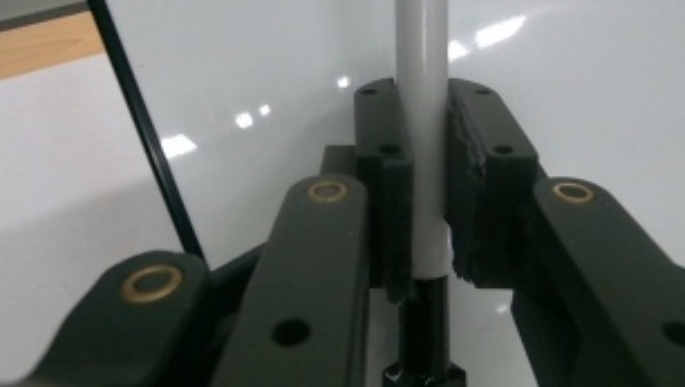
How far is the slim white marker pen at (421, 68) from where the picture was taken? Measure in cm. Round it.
around 10 cm
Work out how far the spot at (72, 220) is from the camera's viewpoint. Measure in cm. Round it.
around 23 cm
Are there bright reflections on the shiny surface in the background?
Yes, there are several.
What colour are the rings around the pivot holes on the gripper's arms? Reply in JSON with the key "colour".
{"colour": "gold"}
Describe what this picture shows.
A dark robotic gripper holds an upright, slim object between its jaws, in front of a glossy surface that reflects bright lights.
